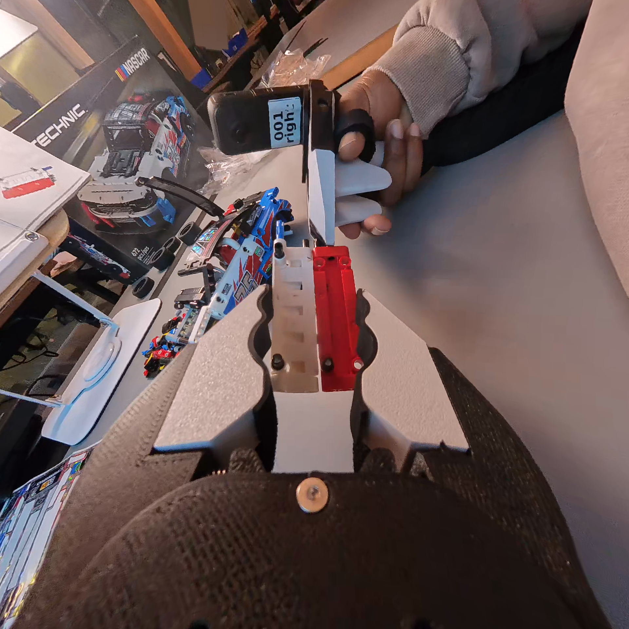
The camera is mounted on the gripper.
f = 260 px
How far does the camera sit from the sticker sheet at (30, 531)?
The depth is 28.4 cm.
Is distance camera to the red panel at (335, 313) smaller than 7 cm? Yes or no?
No
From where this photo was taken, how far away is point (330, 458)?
Its depth is about 16.8 cm.
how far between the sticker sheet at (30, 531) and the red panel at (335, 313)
Roughly 41.6 cm.
